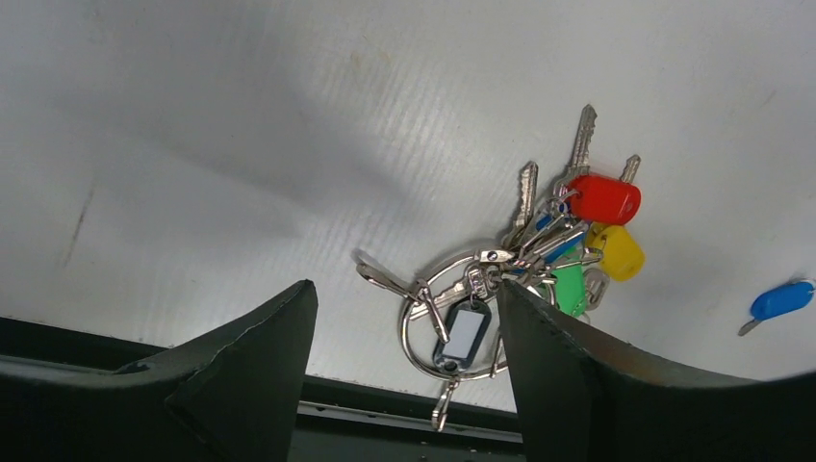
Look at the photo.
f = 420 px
L/R offset to the blue-capped key located at (786,298)	Right by 27 centimeters.
the blue-capped key located at (786,298) distance along gripper axis	8 centimeters.
